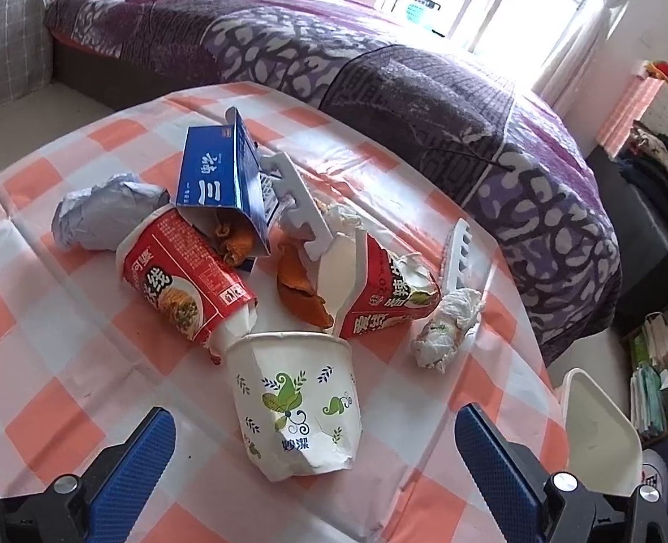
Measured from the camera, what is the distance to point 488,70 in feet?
3.58

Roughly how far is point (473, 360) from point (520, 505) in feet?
0.76

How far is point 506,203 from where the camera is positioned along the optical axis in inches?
17.67

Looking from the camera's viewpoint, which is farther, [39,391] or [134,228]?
[134,228]

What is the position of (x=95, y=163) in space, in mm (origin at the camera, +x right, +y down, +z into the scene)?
(-233, -117, 277)

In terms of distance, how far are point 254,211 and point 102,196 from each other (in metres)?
0.11

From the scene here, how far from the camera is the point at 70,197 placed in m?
0.20

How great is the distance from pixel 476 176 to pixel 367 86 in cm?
20.4

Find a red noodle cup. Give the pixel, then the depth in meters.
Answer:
[181, 285], 0.194 meters

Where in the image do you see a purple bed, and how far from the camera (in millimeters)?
(379, 70), 468 millimeters

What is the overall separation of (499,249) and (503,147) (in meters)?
0.15

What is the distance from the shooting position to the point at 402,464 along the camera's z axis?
0.20 meters

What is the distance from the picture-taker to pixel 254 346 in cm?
17.8

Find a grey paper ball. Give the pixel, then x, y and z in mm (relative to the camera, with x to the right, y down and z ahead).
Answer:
[102, 211], at (-159, -47, 202)

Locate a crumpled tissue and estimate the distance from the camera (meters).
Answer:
[447, 324], 0.258 meters

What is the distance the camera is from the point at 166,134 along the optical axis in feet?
1.08

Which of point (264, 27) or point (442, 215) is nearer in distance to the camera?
point (442, 215)

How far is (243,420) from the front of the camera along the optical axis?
17.3 cm

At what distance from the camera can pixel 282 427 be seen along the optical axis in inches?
6.32

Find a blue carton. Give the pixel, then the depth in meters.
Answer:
(221,177), 0.224 meters

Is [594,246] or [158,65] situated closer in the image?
[594,246]

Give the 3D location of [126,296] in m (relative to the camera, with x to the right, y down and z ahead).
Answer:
(-0.144, 0.014, 0.212)

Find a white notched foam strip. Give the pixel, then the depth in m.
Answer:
(459, 257), 0.335 m
